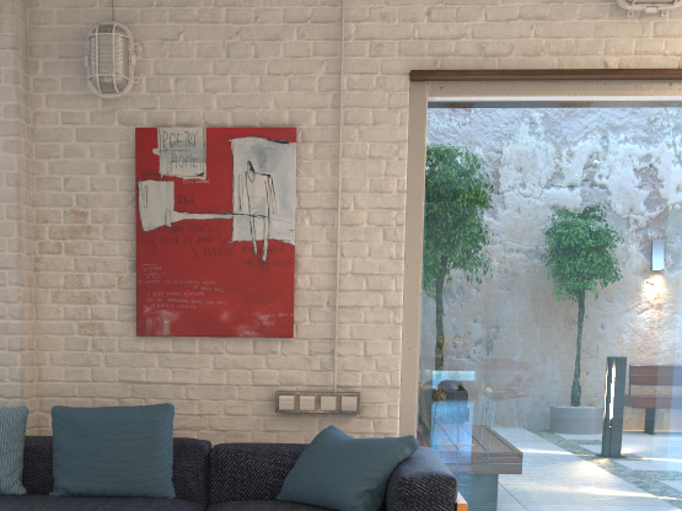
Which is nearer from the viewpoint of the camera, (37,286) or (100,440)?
(100,440)

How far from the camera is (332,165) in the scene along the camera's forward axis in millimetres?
5156

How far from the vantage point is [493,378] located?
5.18 metres

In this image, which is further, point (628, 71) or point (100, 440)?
point (628, 71)

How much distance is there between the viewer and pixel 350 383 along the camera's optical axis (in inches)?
200

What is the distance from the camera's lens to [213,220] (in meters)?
5.10

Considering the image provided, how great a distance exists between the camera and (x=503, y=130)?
5264mm

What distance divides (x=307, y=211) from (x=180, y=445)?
126cm

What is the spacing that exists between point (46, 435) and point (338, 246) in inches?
65.7

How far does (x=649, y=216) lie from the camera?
5.23m

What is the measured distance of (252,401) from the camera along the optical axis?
5079mm

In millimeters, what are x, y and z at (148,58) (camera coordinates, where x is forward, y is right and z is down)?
(5190, -892, -885)

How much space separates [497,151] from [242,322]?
4.64 feet

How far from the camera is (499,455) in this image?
5.16 metres

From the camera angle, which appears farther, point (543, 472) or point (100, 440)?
point (543, 472)

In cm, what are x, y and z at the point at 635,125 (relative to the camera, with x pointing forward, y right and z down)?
(526, 134, -56)

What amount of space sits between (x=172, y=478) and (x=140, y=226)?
1228 mm

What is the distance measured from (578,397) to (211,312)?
179cm

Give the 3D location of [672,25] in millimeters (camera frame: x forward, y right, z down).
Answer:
(5197, 1452, -976)

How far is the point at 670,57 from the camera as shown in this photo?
519 centimetres

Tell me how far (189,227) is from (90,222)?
1.57 ft
